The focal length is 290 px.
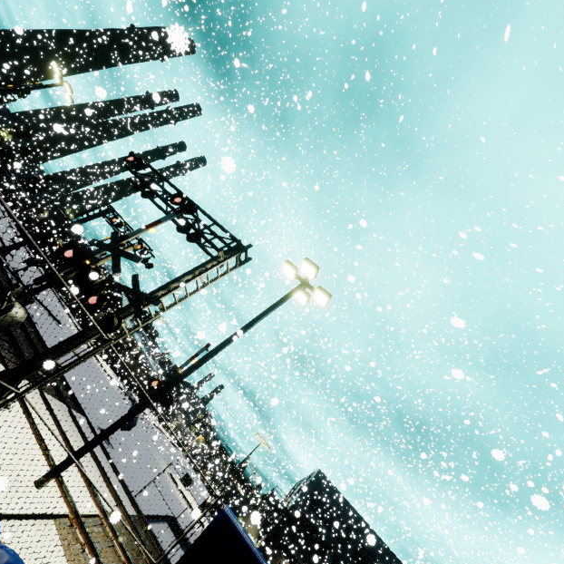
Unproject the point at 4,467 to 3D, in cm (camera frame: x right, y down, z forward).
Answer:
(-608, 406, 634)

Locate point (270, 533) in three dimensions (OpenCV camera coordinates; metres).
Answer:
(-1.51, 32.39, 37.59)

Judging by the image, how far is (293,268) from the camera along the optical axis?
11852 millimetres

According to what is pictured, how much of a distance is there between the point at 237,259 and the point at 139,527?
38.3 ft

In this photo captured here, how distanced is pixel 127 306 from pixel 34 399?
4.91 m

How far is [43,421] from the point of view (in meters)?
5.43

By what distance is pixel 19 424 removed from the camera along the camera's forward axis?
8128 millimetres

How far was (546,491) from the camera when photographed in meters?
8.30

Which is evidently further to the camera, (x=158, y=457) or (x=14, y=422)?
(x=158, y=457)

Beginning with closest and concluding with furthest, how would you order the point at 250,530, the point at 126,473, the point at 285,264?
the point at 285,264 < the point at 126,473 < the point at 250,530

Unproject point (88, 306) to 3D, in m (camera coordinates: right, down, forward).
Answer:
(-6.08, 0.78, 9.06)

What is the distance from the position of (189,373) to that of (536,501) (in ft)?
26.6

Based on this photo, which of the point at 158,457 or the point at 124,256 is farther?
the point at 158,457

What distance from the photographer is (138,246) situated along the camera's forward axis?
2305cm

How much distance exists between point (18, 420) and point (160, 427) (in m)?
73.0

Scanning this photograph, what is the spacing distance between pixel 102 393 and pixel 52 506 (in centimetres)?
2270

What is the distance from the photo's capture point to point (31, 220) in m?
56.7

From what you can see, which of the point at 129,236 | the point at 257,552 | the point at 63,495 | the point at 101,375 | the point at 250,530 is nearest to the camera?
the point at 257,552

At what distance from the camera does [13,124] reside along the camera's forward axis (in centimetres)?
7648

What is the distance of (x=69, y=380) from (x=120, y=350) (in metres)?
36.5

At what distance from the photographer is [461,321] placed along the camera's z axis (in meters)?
3.18

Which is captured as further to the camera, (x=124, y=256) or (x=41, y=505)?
(x=124, y=256)

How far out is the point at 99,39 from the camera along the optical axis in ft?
47.9
